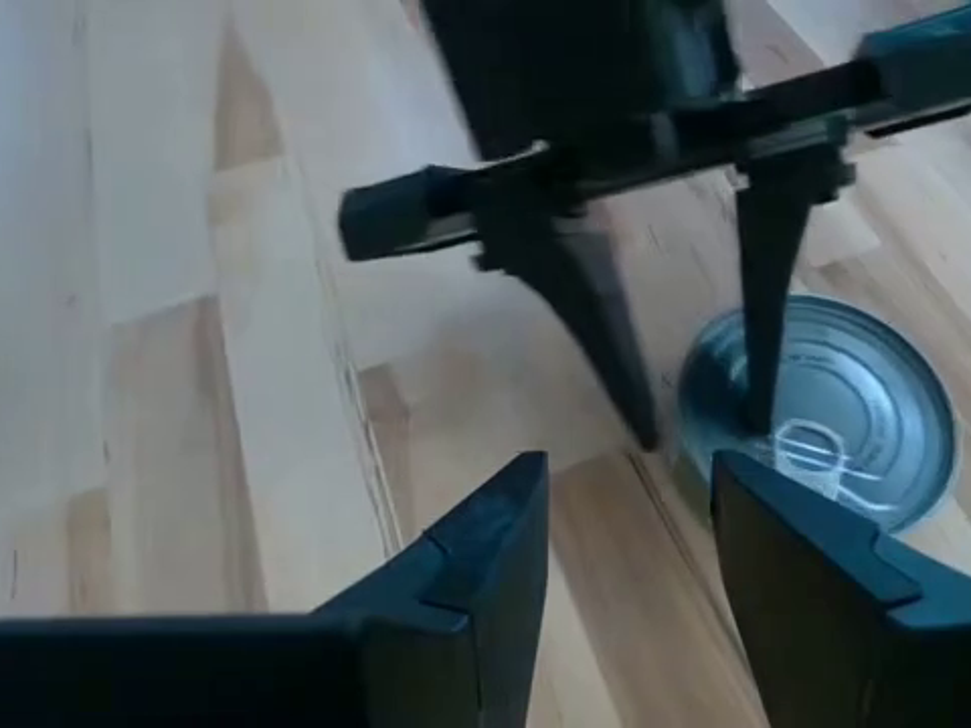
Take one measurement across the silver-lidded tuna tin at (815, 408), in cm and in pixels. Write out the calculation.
Physical size ≈ 8.4 cm
Edges: (681, 388), (955, 429)
Apparent size = √((955 − 681)² + (429 − 388)²) = 277 px
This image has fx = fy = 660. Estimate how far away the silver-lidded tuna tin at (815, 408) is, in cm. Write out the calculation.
Distance = focal length × physical size / apparent size = 660 × 8.4 / 277 = 20.0 cm
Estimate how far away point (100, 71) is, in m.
0.331
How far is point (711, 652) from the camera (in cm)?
19.6
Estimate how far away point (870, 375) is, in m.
0.207
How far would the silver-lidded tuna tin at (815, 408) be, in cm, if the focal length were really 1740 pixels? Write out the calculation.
Distance = focal length × physical size / apparent size = 1740 × 8.4 / 277 = 52.8 cm
